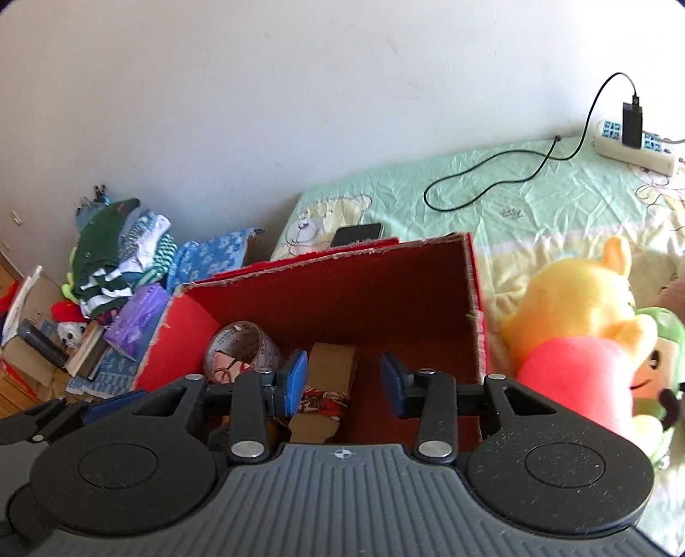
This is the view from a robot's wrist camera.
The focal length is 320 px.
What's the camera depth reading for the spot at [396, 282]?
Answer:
26.1 cm
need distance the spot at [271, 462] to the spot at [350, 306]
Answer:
24.6 cm
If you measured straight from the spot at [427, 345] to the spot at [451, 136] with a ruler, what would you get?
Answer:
40.3 cm
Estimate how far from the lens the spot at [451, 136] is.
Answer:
52.1 cm
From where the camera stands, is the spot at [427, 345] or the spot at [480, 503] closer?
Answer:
The spot at [480, 503]
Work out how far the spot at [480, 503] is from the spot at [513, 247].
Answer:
36.9 cm
